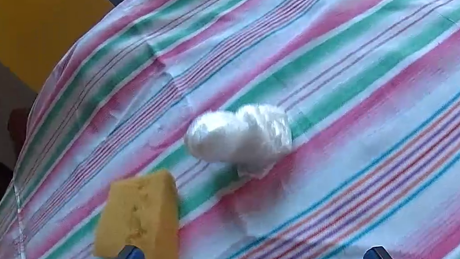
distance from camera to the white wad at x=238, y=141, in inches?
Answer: ~6.5 in
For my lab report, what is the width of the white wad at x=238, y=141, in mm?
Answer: ~66 mm
